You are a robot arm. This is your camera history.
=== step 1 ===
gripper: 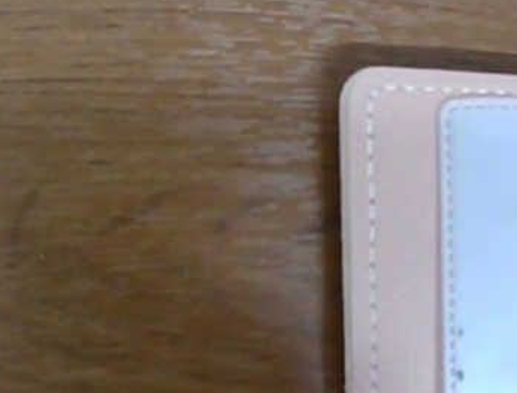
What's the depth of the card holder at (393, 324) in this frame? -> 0.083 m from the camera.
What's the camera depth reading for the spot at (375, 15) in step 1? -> It's roughly 0.086 m from the lens.
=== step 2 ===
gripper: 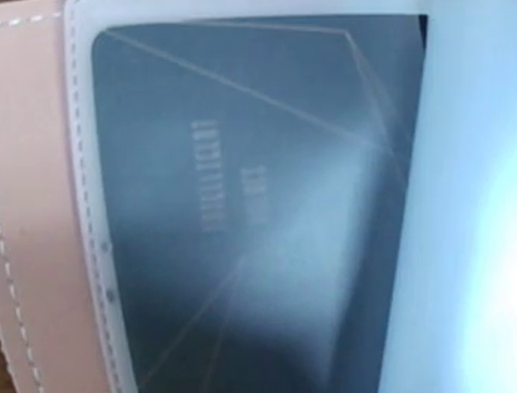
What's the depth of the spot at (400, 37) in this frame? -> Depth: 0.096 m.
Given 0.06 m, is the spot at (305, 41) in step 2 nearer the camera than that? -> nope
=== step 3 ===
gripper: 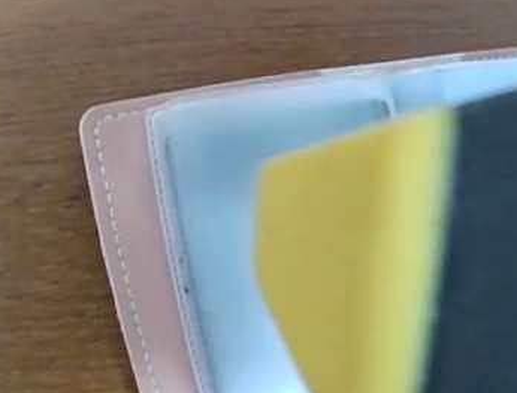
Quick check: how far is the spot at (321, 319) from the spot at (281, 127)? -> Straight line: 0.086 m.
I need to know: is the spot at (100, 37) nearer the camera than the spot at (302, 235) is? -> nope
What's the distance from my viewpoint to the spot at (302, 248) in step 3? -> Roughly 0.070 m.
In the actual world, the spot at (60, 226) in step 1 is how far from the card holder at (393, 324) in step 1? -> They're about 0.046 m apart.
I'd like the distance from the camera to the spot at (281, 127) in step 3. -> Estimated at 0.145 m.
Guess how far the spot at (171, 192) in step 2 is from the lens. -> Its depth is about 0.085 m.
